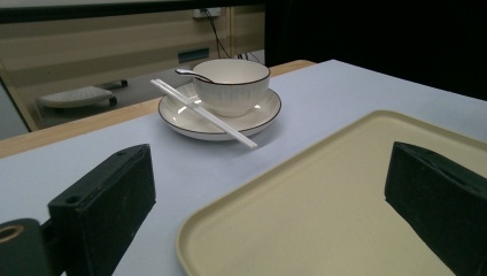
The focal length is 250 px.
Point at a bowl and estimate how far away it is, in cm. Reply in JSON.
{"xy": [230, 94], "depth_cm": 32.5}
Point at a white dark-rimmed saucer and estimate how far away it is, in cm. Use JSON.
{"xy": [183, 120], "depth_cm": 36.6}
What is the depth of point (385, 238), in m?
0.215
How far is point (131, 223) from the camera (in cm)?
7.6
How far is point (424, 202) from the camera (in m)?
0.076
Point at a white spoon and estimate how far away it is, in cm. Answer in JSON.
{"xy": [183, 71], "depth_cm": 30.9}
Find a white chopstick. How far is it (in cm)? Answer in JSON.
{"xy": [198, 109], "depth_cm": 33.4}
